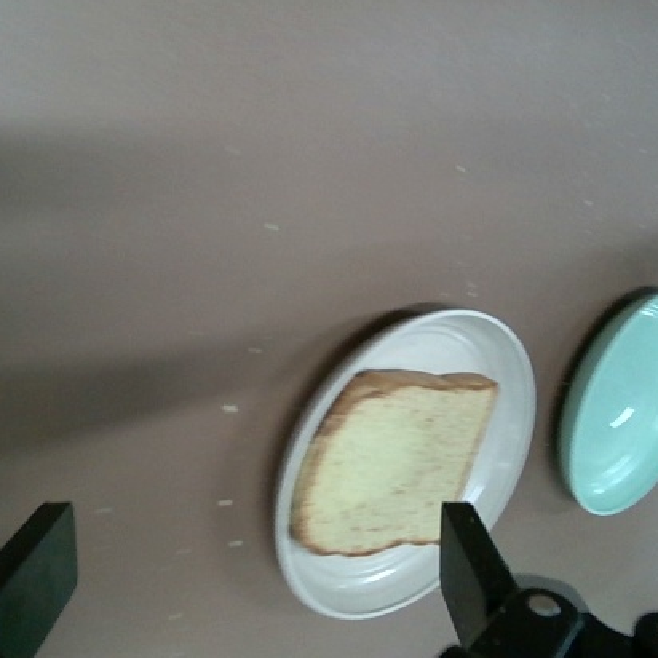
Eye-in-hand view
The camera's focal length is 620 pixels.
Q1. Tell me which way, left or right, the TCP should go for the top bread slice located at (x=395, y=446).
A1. Right

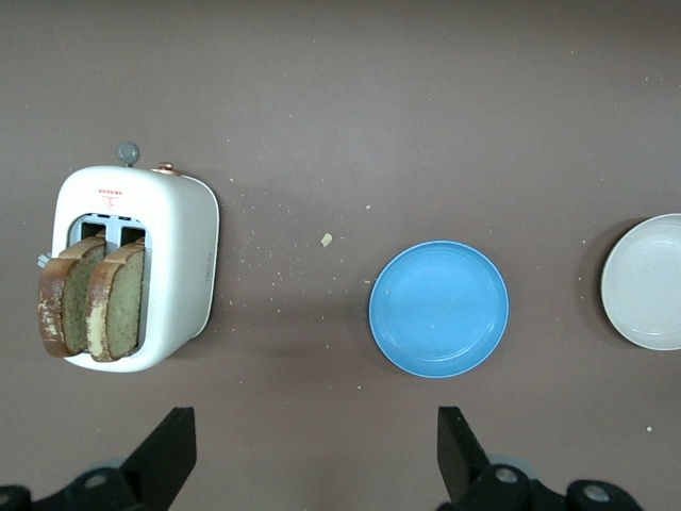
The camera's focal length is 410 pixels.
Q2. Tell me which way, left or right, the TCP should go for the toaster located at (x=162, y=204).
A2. Left

